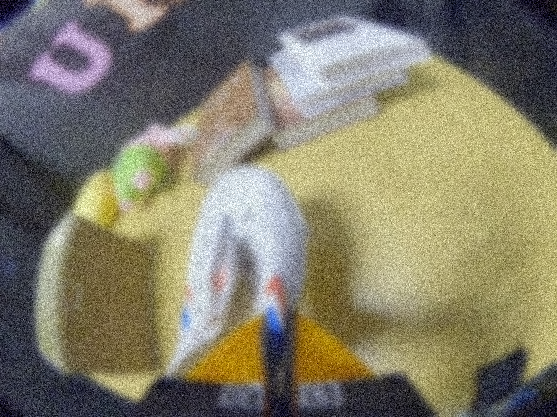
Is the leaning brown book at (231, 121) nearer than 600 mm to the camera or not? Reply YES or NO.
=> YES
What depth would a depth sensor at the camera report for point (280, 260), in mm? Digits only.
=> 140
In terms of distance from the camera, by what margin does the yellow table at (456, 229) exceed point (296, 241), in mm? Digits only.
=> 59
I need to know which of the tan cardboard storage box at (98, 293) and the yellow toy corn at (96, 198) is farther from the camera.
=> yellow toy corn
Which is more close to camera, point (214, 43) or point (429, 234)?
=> point (429, 234)
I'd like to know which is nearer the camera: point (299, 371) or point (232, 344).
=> point (299, 371)
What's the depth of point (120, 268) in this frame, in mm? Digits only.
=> 330
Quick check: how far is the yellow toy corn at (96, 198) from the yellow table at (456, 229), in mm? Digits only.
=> 727
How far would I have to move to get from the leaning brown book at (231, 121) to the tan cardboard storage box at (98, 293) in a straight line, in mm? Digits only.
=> 362
